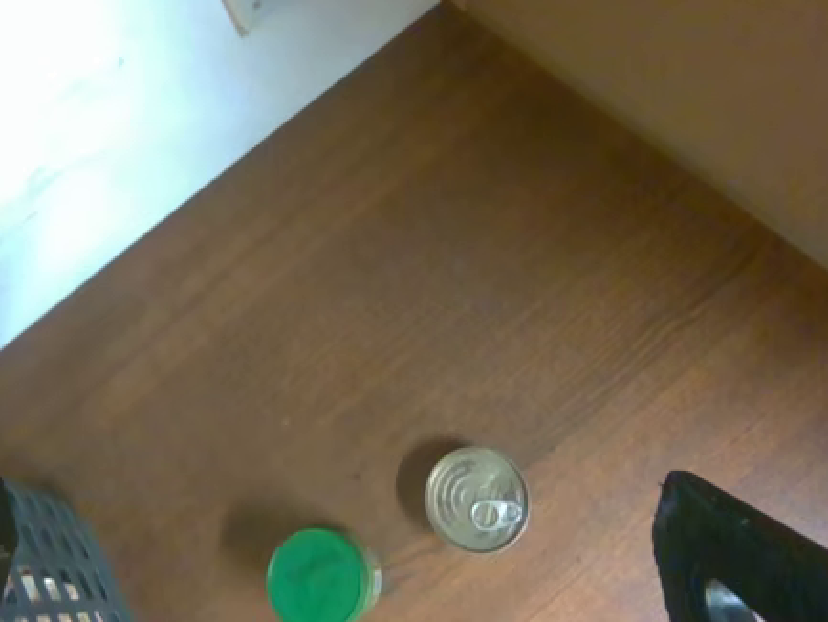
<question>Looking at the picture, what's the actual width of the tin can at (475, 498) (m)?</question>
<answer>roughly 0.075 metres</answer>
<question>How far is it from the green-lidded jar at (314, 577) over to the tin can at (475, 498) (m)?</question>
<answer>roughly 0.131 metres</answer>
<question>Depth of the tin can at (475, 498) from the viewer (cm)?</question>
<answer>roughly 45.7 centimetres</answer>
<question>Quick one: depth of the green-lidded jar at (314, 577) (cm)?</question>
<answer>roughly 41.2 centimetres</answer>
